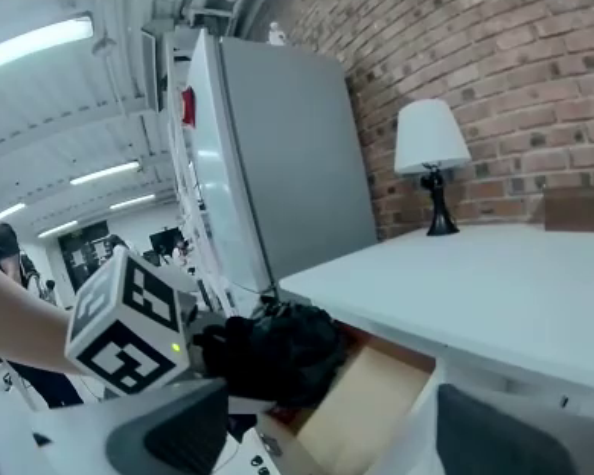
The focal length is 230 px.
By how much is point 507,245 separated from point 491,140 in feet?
1.20

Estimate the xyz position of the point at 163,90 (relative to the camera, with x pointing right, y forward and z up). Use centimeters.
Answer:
(-147.6, 221.6, 162.3)

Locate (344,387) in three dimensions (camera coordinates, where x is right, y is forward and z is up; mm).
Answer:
(101, 440, -335)

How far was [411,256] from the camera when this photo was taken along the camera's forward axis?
461 mm

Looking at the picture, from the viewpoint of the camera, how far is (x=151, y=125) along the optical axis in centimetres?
321.2

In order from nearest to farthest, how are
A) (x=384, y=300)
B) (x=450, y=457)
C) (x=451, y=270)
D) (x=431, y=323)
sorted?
1. (x=450, y=457)
2. (x=431, y=323)
3. (x=384, y=300)
4. (x=451, y=270)

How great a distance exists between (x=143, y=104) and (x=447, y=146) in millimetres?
3451

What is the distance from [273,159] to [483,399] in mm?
726

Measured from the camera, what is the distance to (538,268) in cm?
23.4

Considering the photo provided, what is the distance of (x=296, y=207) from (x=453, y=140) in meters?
0.48

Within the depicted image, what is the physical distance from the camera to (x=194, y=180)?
3.501ft

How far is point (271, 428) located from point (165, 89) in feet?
10.05

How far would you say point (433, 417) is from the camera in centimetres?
23.8

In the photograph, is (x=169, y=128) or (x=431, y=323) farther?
(x=169, y=128)

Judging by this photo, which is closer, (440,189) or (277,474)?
(277,474)

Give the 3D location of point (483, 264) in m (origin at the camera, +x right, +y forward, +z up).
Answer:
(0.319, 0.317, -0.038)

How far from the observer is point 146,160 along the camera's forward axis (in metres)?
3.98

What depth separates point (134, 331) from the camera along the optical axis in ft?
0.41

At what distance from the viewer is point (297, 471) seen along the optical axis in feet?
0.83

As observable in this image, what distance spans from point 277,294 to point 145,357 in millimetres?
574

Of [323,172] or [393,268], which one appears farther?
[323,172]

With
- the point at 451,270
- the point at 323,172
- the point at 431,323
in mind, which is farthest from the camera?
the point at 323,172

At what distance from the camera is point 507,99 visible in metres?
0.44
